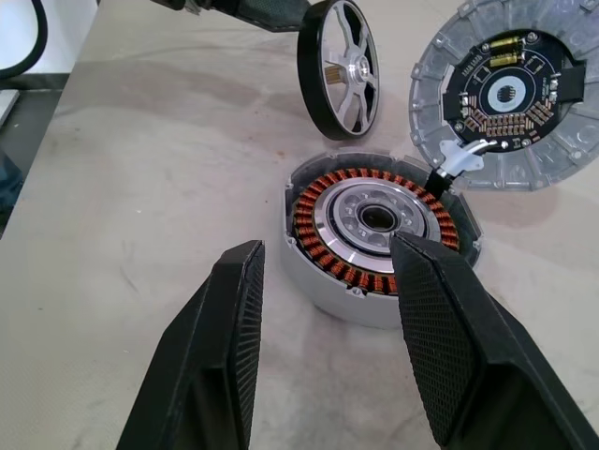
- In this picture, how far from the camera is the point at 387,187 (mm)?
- About 190 mm from the camera.
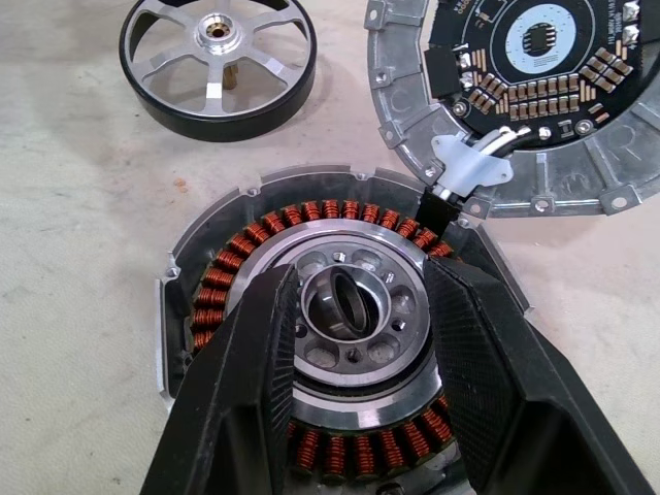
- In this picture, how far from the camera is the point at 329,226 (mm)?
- About 122 mm from the camera.
